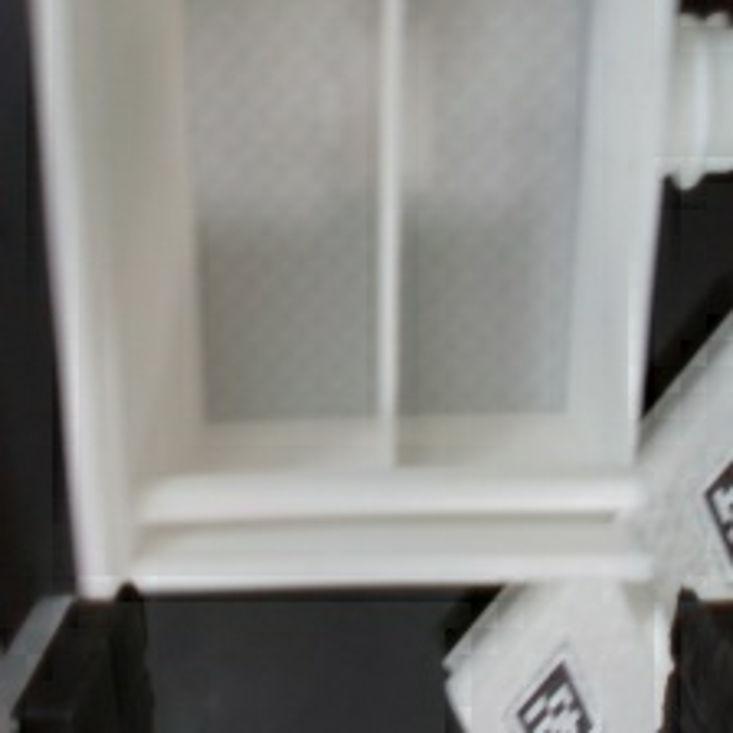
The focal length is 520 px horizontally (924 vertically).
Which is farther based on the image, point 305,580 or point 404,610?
point 404,610

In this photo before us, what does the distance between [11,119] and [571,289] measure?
0.606ft

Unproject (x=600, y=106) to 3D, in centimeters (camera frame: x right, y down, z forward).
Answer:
(6.9, -4.3, 15.7)

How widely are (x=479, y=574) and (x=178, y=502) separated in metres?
0.075

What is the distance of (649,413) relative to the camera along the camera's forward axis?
0.577 ft

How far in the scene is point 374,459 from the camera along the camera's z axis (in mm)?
175

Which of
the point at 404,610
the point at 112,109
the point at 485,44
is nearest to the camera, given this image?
the point at 112,109

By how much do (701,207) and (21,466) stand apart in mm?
238

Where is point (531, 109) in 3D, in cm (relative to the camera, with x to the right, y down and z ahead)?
(5.0, -4.4, 16.1)

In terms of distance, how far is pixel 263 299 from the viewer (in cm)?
17.4

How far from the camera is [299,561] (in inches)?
4.94

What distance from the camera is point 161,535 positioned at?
0.422 ft

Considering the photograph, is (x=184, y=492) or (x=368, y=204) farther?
(x=368, y=204)

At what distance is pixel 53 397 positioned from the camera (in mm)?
182

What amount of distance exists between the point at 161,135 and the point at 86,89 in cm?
3.7

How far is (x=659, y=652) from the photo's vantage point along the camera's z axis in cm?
16.0

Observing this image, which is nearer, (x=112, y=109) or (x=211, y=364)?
(x=112, y=109)

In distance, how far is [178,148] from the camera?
0.164 metres

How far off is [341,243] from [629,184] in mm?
85

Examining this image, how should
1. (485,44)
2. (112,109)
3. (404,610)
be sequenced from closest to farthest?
(112,109), (485,44), (404,610)

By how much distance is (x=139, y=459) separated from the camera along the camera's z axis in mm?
133

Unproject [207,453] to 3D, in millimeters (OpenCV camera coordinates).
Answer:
(-57, 18, 179)

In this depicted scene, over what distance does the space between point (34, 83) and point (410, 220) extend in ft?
0.403
